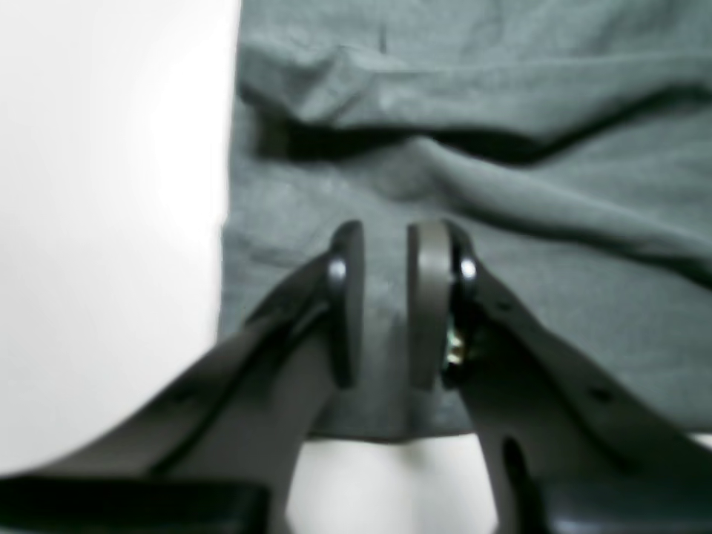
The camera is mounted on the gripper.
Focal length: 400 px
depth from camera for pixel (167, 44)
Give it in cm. Somewhere near 19.0cm.
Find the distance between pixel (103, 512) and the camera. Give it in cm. It's roughly 4.1cm from the lens.
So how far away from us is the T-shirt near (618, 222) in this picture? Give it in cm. The depth is 15.0cm.
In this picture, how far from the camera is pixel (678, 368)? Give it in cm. 14.0cm from the camera.
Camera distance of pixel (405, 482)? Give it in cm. Roughly 14.1cm.
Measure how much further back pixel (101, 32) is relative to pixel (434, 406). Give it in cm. 5.1cm farther.
